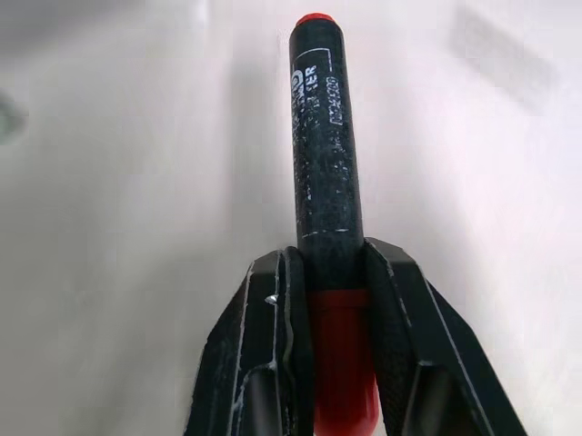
what is distance of the spot at (156, 383) to the camera
A: 9.6 cm
B: 13.7 cm
-> A: 9.6 cm
Which is farther from the spot the photo was taken from, the spot at (105, 308) or the spot at (255, 128)?
A: the spot at (255, 128)
B: the spot at (105, 308)
-> A: the spot at (255, 128)
the depth at the red marker near (326, 191)?
A: 8.9 cm
B: 17.3 cm
-> A: 8.9 cm
At what distance from the camera does the spot at (336, 340) appear?
A: 14.1 cm
B: 7.9 cm
C: 25.2 cm
-> B: 7.9 cm
